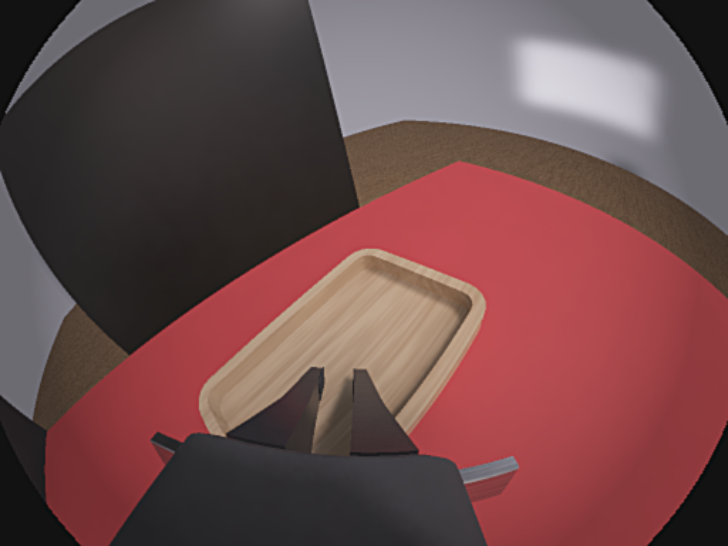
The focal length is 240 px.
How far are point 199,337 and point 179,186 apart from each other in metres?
0.41

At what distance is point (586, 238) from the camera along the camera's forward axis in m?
0.17

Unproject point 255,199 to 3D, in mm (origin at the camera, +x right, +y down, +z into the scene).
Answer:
(-258, -174, 523)

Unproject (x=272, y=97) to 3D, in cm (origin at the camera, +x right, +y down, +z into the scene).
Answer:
(-20.5, -39.3, 42.2)

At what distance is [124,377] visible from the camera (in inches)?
5.72

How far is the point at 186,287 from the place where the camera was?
0.50 meters

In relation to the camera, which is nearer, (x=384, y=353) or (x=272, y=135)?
(x=384, y=353)

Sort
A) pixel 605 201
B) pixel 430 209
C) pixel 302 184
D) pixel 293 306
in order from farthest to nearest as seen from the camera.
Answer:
pixel 605 201, pixel 302 184, pixel 430 209, pixel 293 306

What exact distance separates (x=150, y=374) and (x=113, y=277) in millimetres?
455

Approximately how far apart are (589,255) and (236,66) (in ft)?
2.15

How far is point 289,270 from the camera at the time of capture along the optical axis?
0.21 meters

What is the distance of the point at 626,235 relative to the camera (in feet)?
0.50

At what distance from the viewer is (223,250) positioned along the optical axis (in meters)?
0.53

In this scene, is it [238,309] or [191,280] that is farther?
[191,280]

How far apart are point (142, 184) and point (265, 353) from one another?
0.50m

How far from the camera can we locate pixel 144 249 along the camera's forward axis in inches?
15.50

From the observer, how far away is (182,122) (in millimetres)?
334
